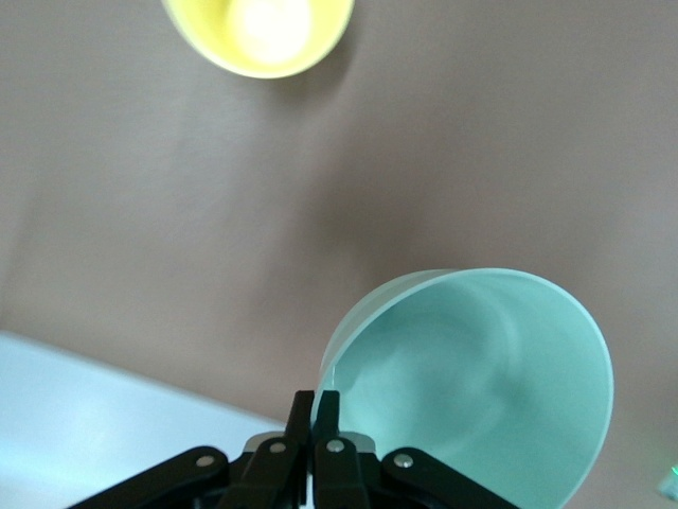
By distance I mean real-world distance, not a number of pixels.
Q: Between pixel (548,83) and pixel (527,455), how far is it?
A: around 22.3 cm
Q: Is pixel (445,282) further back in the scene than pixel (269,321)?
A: no
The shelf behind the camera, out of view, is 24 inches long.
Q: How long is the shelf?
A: The shelf is 24 inches long.
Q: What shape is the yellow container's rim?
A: Round
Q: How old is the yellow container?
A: I can't tell its age from the photo.
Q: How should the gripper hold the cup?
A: Grip its rim gently but firmly, and keep it steady while lifting so it doesn't slip or tip.
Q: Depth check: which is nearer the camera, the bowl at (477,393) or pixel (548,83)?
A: the bowl at (477,393)
